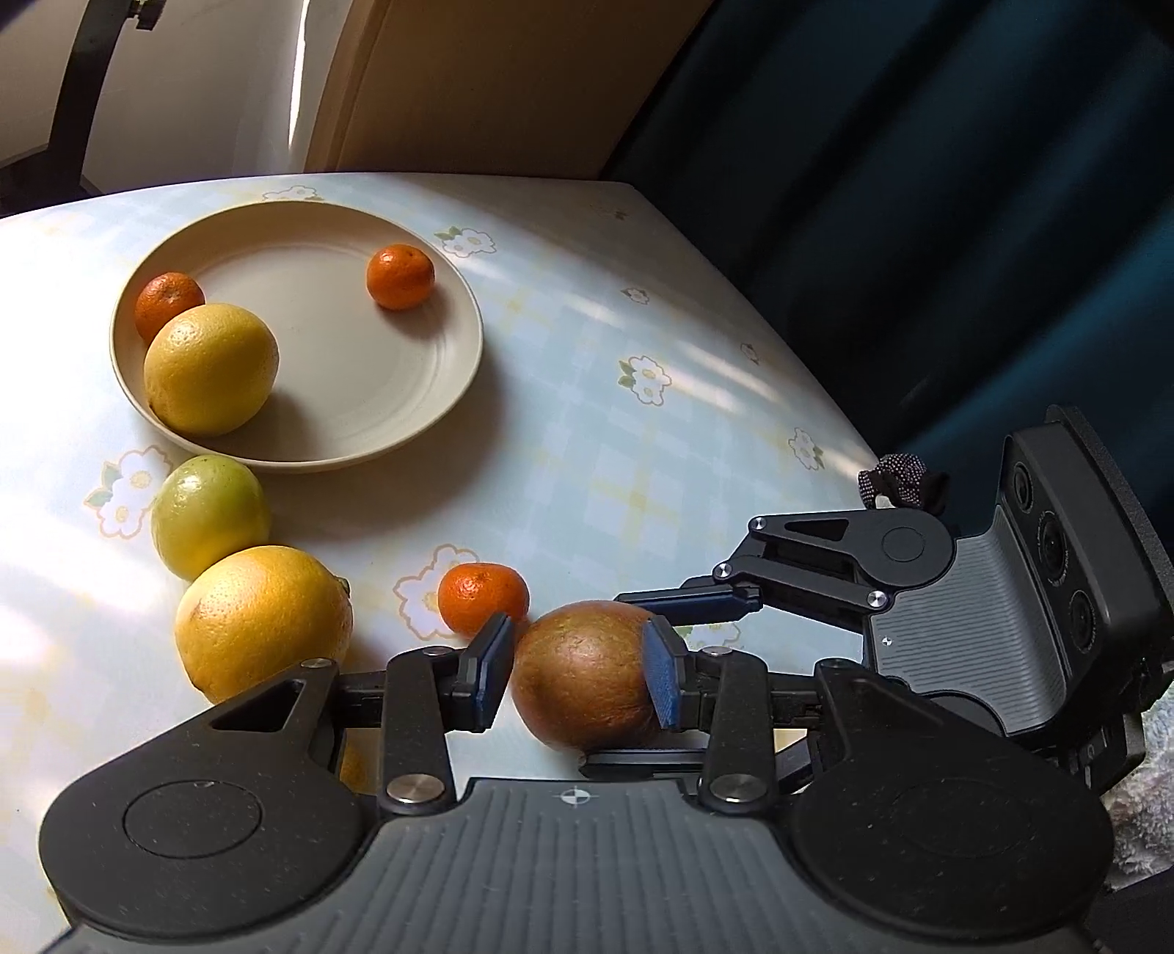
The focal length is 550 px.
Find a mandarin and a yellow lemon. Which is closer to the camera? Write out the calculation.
Mandarin: pixel (483, 596), depth ~ 19.5 cm
Yellow lemon: pixel (209, 366), depth ~ 16.8 cm
Comparison: 16.8 < 19.5
Closer to the camera: yellow lemon
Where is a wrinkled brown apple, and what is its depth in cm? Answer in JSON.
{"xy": [587, 678], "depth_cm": 15.2}
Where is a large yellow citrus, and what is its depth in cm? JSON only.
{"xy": [261, 621], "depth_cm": 13.5}
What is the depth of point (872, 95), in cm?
38.1
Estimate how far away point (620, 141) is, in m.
0.519
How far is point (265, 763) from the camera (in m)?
0.059
